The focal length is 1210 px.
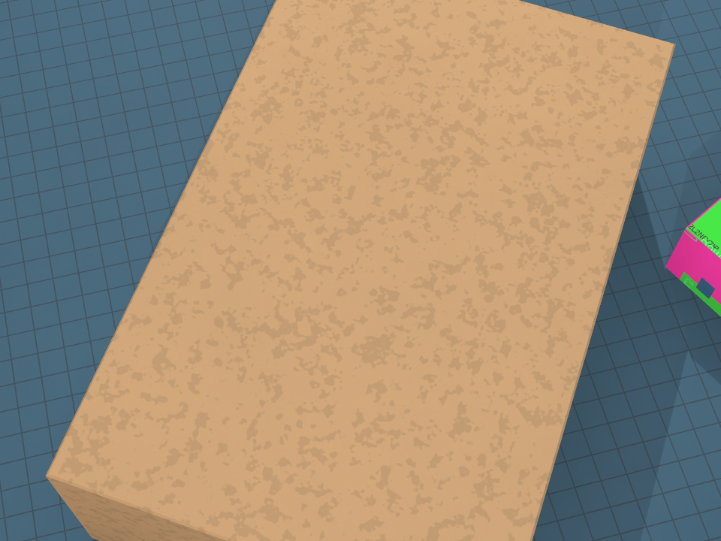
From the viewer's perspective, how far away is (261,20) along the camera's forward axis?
23.24 inches

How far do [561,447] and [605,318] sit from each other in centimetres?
6.3

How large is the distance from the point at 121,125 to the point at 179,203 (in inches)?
5.12

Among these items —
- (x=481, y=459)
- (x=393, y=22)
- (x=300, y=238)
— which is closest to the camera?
(x=481, y=459)

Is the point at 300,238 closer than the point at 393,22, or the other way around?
the point at 300,238

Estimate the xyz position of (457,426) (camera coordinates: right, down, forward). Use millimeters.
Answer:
(33, 53, 410)

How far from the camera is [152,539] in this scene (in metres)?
0.435

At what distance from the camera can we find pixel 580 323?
1.402 feet

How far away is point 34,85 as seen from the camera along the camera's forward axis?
572 mm

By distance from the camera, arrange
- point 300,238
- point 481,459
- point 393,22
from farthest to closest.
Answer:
point 393,22 > point 300,238 > point 481,459

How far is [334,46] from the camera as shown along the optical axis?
480mm

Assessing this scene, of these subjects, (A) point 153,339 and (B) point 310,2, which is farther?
(B) point 310,2

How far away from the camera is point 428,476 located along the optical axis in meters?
0.402

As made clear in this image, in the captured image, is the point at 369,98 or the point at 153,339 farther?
the point at 369,98

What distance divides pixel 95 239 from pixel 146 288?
0.371 feet

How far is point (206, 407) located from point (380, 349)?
0.208 feet

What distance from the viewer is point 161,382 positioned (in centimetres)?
41.6

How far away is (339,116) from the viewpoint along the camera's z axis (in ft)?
1.527

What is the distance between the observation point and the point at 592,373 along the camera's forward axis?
0.509 meters

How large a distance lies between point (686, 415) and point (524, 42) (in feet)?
0.550

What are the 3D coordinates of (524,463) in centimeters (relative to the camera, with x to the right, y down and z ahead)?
(5.5, 6.4, 40.4)

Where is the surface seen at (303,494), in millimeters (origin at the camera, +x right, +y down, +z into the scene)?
(-19, 74, 399)

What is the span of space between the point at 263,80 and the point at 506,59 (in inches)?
3.80
